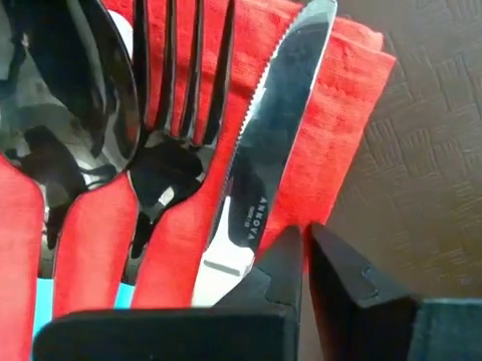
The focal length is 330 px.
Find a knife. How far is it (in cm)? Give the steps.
Pixel: (270, 125)
Edges: (236, 144), (287, 161)
Apparent size = sqrt((287 - 236)^2 + (161 - 144)^2) = 54 px
Physical size ≈ 1.7 cm
Distance = focal length * physical size / apparent size = 330 * 1.7 / 54 = 10.4 cm
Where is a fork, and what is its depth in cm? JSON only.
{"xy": [170, 166], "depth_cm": 10.3}
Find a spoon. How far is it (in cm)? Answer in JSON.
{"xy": [42, 65], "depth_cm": 9.2}
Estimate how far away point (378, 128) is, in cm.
10.3
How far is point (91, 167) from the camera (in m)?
0.102
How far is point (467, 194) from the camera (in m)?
0.109
